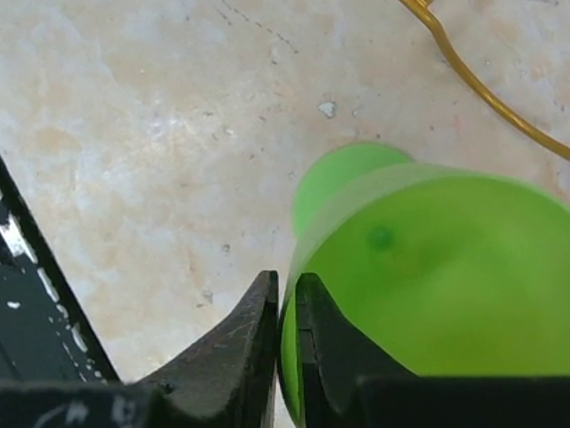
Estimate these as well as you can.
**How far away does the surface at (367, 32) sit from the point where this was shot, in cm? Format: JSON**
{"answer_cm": 27}

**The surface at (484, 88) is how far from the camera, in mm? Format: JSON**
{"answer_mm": 270}

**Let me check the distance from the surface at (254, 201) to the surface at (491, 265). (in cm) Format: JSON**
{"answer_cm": 15}

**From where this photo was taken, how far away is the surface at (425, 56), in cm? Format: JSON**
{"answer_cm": 27}

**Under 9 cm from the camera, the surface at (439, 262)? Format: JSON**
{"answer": false}

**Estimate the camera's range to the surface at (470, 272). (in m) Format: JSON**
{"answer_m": 0.17}

